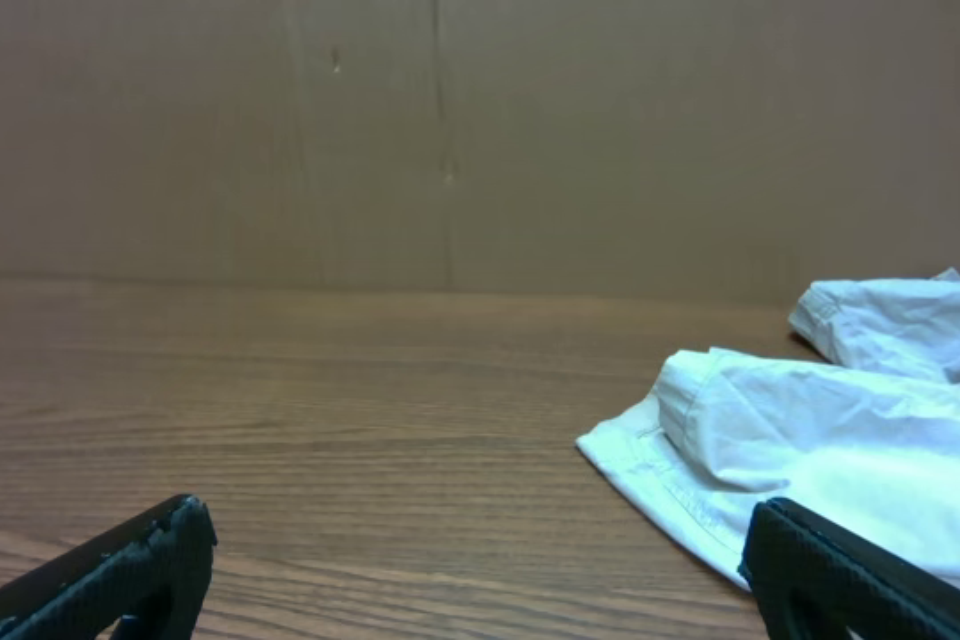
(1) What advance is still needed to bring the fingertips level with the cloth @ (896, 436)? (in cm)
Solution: 21 cm ahead.
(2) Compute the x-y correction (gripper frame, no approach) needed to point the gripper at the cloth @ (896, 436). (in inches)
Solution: You'd move 10 in right and 5 in down.
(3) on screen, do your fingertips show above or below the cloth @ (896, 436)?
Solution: In the picture, the fingertips are below the cloth @ (896, 436).
